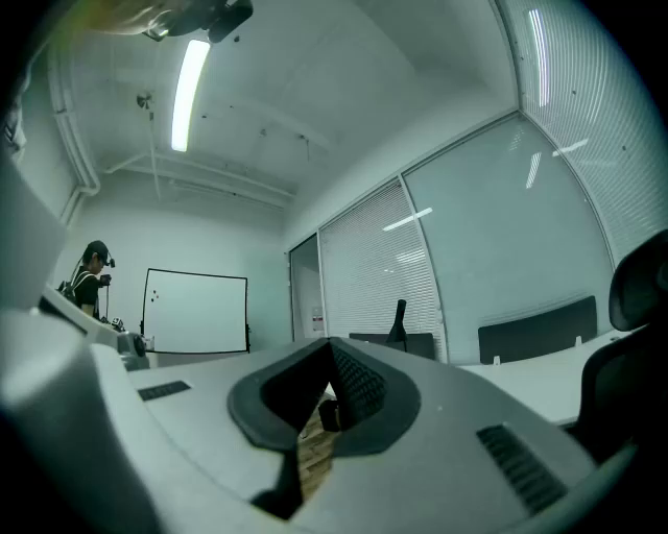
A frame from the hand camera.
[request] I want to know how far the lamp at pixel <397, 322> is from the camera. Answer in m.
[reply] 0.809
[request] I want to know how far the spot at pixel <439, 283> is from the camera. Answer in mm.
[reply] 1001
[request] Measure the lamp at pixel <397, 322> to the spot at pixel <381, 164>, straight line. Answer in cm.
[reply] 153.0
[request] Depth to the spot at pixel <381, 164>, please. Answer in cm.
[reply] 146.4
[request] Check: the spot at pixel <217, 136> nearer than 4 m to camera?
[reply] yes
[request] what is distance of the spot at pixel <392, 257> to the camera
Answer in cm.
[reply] 131.4
